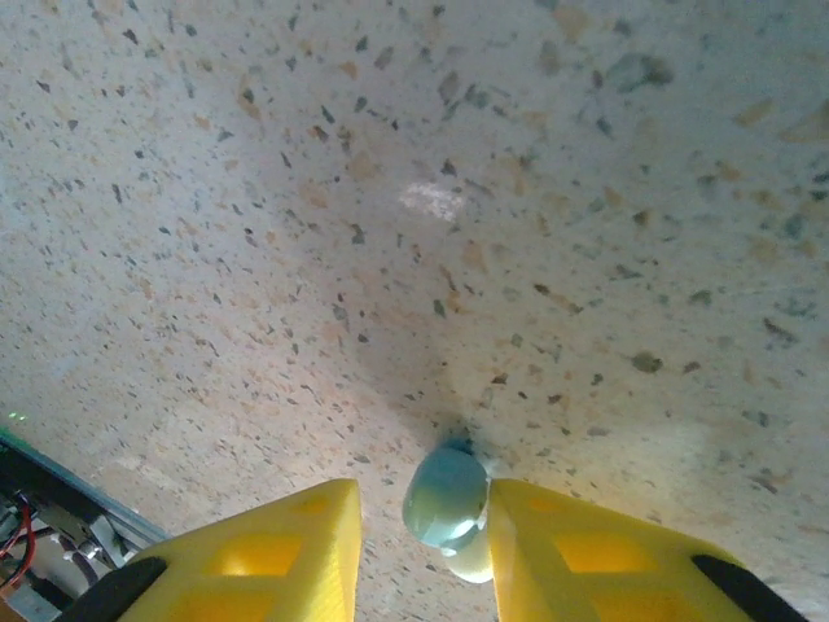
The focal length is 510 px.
Q1. How far to the left or right of where the gripper is pointing is the tiny light teal earbud? [mm] Roughly is fine.
A1. right 4 mm

Q2. Please report the distance between the lens and the tiny light teal earbud. [mm] Roughly is fine.
A2. 88 mm

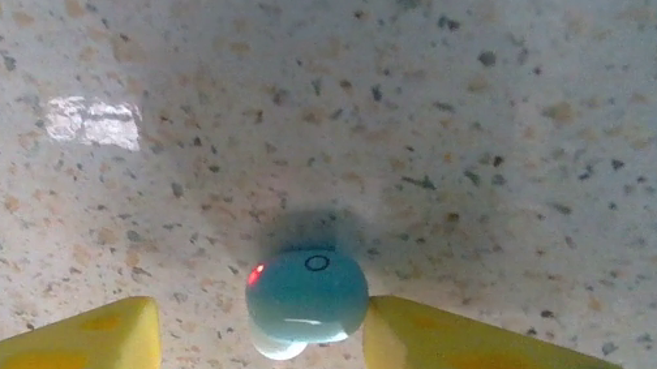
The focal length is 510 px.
Q3. How far to the left or right of where the gripper is pointing is the tiny light teal earbud? [mm] Roughly is fine.
A3. right 7 mm

Q4. Please report the distance between the lens and the tiny light teal earbud. [mm] Roughly is fine.
A4. 86 mm

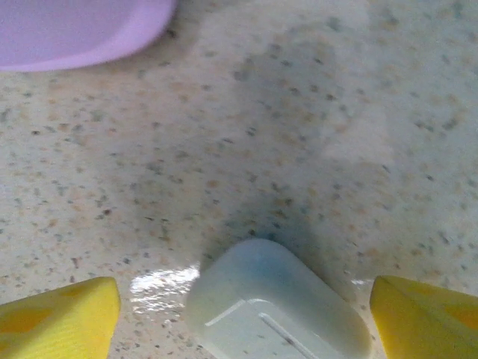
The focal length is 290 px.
Q5. How far to the left or right of where the gripper is pointing is the pink case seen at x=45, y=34? [mm] Roughly is fine.
A5. left 43 mm

Q6. Please report the distance between the lens and the pink case. [mm] Roughly is fine.
A6. 62 mm

